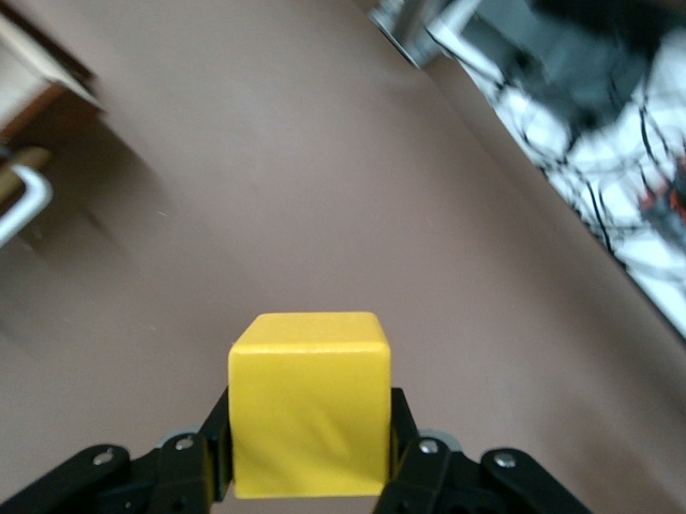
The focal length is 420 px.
Distance from camera: which is greater, pixel (258, 454) or pixel (59, 397)? -> pixel (59, 397)
At what distance from the camera does pixel (130, 225) appear? Round it. Spell it out. -> fifty-one centimetres
Between pixel (442, 133) and pixel (398, 423), what's the distance? Round it. Spell it out. -> forty-nine centimetres
